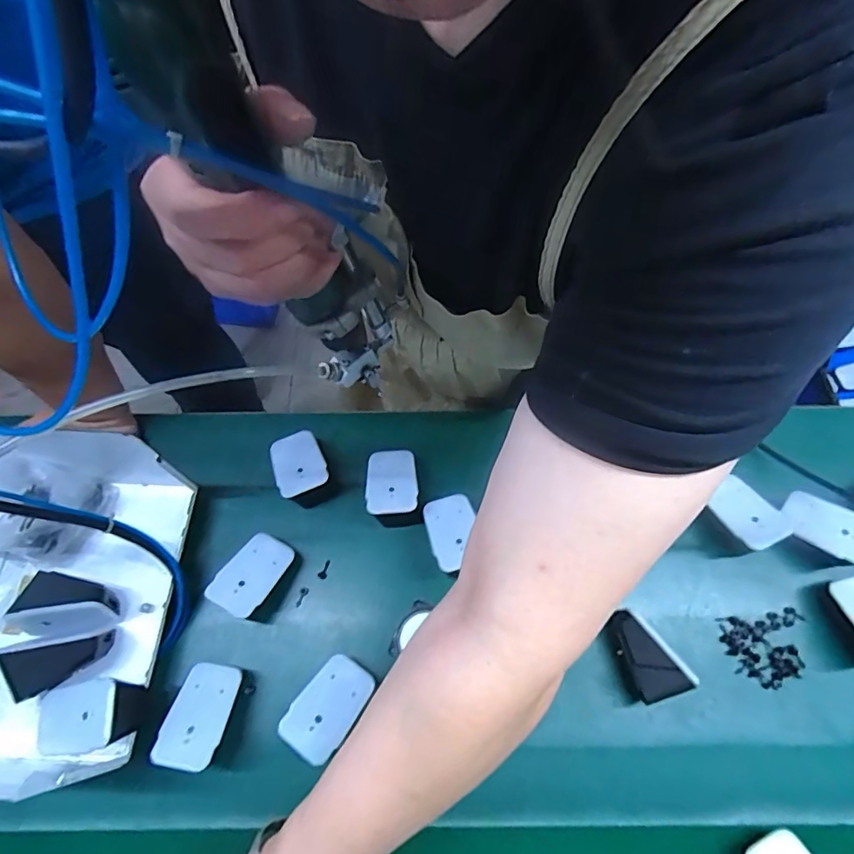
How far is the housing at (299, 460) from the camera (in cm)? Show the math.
Opposite edges: (285, 437), (307, 493)
Actual size ≈ 5.8 cm
Size in the image = √((307 − 285)² + (493 − 437)²) = 60 px
Focal length ≈ 500 px
Depth = focal length × actual size / size in the image = 500 × 5.8 / 60 = 48.3 cm
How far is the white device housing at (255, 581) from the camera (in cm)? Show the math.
Opposite edges: (276, 538), (224, 610)
Actual size ≈ 7.7 cm
Size in the image = √((276 − 224)² + (610 − 538)²) = 89 px
Depth = focal length × actual size / size in the image = 500 × 7.7 / 89 = 43.3 cm
